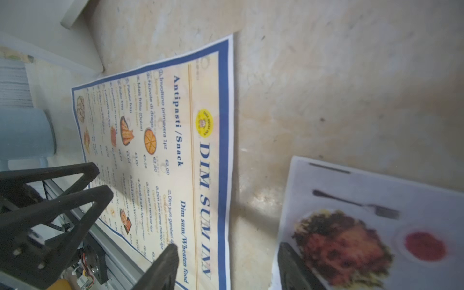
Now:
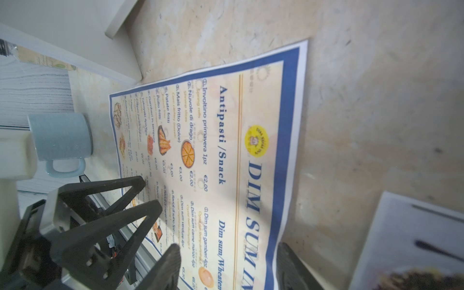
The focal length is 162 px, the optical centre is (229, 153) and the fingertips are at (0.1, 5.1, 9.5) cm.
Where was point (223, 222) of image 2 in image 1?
[183, 202]
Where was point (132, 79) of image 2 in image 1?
[93, 70]
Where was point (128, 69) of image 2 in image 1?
[89, 61]
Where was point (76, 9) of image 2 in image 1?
out of view
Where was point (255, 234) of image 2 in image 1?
[207, 209]
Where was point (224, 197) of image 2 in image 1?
[183, 178]
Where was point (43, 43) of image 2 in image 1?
out of view
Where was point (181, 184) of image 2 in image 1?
[146, 171]
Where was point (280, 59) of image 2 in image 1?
[216, 50]
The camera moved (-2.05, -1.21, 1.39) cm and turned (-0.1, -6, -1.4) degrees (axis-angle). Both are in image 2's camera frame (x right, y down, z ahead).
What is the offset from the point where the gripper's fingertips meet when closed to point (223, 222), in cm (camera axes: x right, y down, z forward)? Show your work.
Same point in image 1: (183, 202)
Lens distortion: small
Without the rotation = (183, 202) rotated by (0.1, 6, 1.4) degrees = (200, 200)
Disparity in x = 200 - 223 = -23 px
Pixels from centre = 200 - 229 = -29 px
Depth = (focal length × move right - pixels from centre × move ahead) / disparity = (162 × (-2.05) - (-29) × 1.39) / (-23) = (-332.1 - (-40.31)) / (-23) = -291.79 / (-23) = 12.7 cm
Right of the camera ≈ -0.5 cm
Down from the camera ≈ 5.0 cm
Offset = (right, down, depth) - fingertips = (-0.5, 5.0, 12.7) - (0.1, 5.1, 9.5) = (-0.6, -0.1, 3.2) cm
Between the fingers? no
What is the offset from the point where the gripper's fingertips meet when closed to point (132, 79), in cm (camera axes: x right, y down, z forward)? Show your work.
Same point in image 1: (93, 70)
Lens distortion: small
Without the rotation = (93, 70) rotated by (0.1, 6, 1.4) degrees = (121, 73)
Disparity in x = 121 - 132 = -11 px
Pixels from centre = 121 - 229 = -108 px
Depth = (focal length × move right - pixels from centre × move ahead) / disparity = (162 × (-2.05) - (-108) × 1.39) / (-11) = (-332.1 - (-150.12)) / (-11) = -181.98 / (-11) = 16.5 cm
Right of the camera ≈ -9.9 cm
Down from the camera ≈ -7.1 cm
Offset = (right, down, depth) - fingertips = (-9.9, -7.1, 16.5) - (0.1, 5.1, 9.5) = (-10.0, -12.2, 7.0) cm
Between the fingers? no
